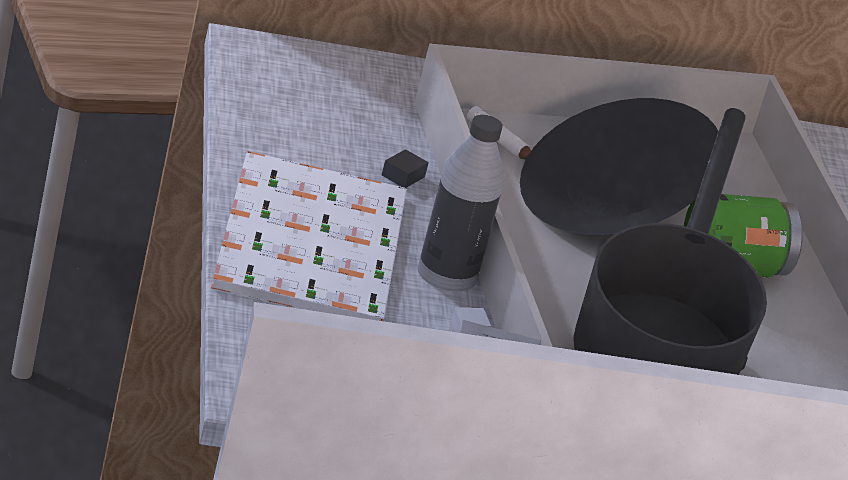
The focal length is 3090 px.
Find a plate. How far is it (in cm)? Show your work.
Position in the image: (618, 166)
Endpoints: (521, 191), (714, 141)
Size in the image = √((714 - 521)² + (191 - 141)²) = 199 px
Actual size ≈ 20.8 cm
Distance from the camera = focal length · actual size / size in the image = 3090 · 20.8 / 199 = 323.0 cm
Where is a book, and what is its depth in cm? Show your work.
Position in the image: (310, 238)
Endpoints: (229, 220), (394, 258)
Size in the image = √((394 - 229)² + (258 - 220)²) = 169 px
Actual size ≈ 16.7 cm
Distance from the camera = focal length · actual size / size in the image = 3090 · 16.7 / 169 = 305.3 cm
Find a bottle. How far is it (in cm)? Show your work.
Position in the image: (464, 209)
Endpoints: (443, 289), (489, 116)
Size in the image = √((489 - 443)² + (289 - 116)²) = 179 px
Actual size ≈ 18.5 cm
Distance from the camera = focal length · actual size / size in the image = 3090 · 18.5 / 179 = 319.4 cm
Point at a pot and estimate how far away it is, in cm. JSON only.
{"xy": [676, 285], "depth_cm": 305.9}
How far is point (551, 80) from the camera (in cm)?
336.8
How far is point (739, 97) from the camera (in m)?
3.430
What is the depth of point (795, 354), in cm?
309.6
